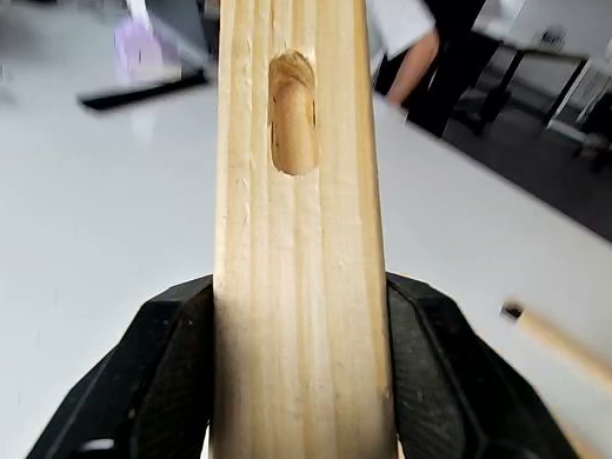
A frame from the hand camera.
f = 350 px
Quick one: depth of point (219, 333), in centimeters? Digits only.
8.1
So how far is the leg at (298, 247) from point (351, 100), in centimeters? Digits only.
4.2
Is distance camera to the leg at (298, 247) smaller than 20 centimetres? (Y/N)
Y.
